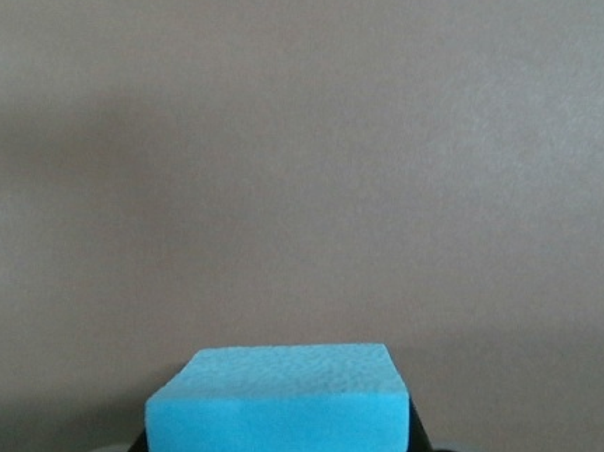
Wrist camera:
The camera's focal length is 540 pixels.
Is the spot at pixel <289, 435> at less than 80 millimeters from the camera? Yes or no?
no
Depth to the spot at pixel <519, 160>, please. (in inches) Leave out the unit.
8.1
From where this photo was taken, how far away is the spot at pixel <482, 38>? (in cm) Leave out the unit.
21.0
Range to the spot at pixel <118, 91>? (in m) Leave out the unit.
0.220
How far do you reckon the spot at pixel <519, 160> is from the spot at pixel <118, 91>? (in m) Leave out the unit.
0.161
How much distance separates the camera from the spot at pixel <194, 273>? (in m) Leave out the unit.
0.212
